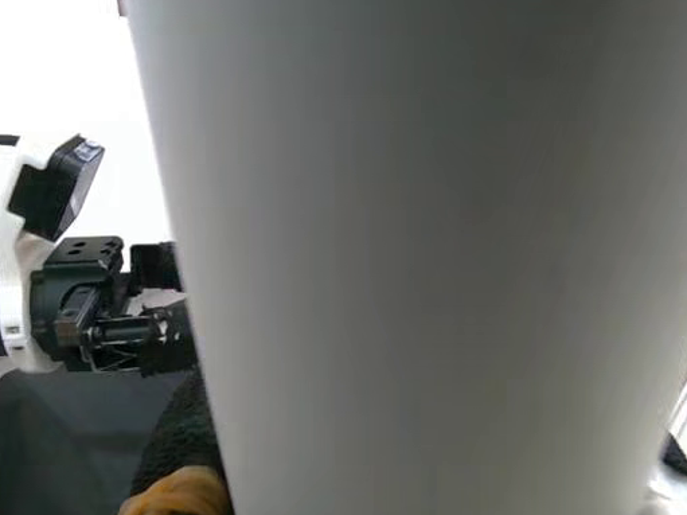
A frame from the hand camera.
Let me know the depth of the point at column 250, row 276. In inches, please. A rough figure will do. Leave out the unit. 2
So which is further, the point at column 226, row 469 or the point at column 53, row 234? point at column 53, row 234
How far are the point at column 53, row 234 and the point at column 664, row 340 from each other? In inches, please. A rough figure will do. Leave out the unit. 9
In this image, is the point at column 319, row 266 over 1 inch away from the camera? yes
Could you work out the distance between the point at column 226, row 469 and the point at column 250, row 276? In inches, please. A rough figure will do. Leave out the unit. 1
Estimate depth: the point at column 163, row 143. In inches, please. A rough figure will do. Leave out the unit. 2
